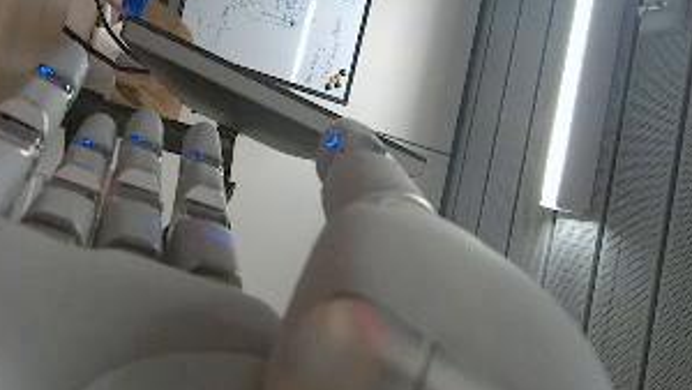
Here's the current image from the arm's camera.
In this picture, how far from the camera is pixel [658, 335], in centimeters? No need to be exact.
Approx. 164 cm.
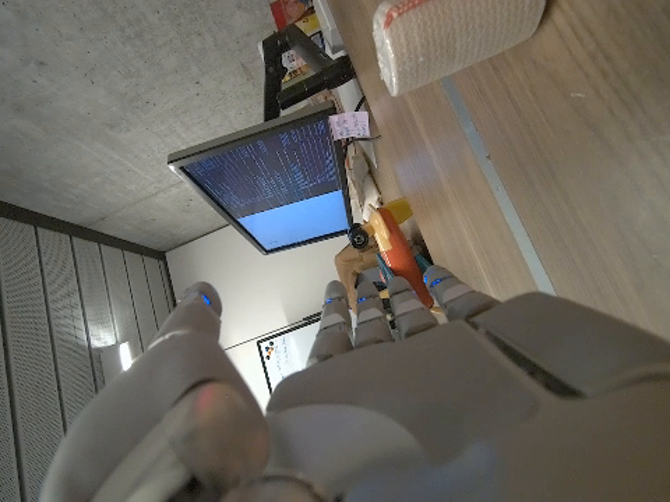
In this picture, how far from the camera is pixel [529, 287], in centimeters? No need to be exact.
Approx. 28 cm.
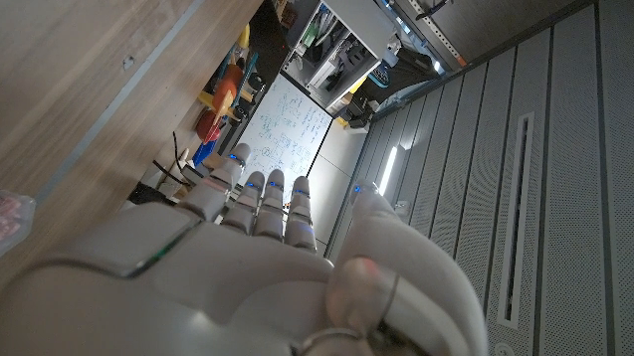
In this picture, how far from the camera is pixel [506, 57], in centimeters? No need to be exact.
Approx. 166 cm.
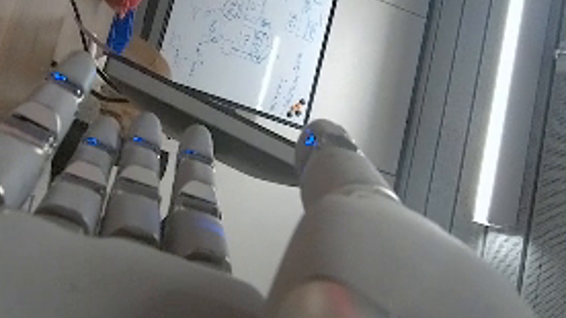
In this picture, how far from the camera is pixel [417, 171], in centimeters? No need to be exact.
Approx. 227 cm.
